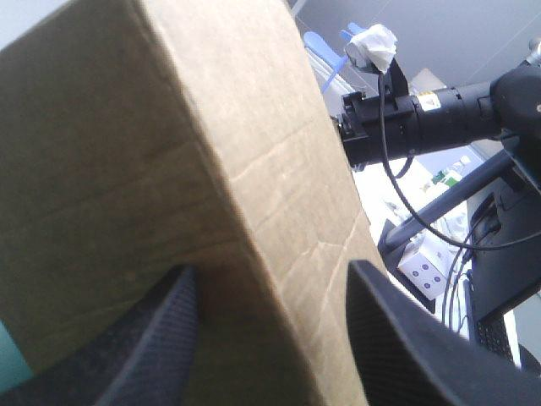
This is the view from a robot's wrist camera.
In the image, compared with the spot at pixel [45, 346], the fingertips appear higher.
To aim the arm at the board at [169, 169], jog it 2.7 cm left and 3.7 cm up.
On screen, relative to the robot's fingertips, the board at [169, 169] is higher.
